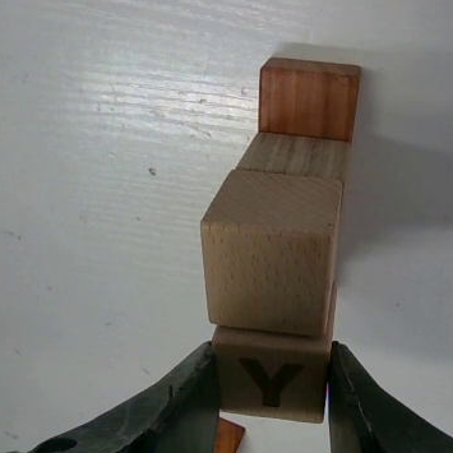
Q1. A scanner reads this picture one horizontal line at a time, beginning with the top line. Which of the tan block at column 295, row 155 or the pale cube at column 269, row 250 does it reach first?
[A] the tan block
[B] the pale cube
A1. [A] the tan block

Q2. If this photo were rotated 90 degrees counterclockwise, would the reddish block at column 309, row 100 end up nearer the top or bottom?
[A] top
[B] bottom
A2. [A] top

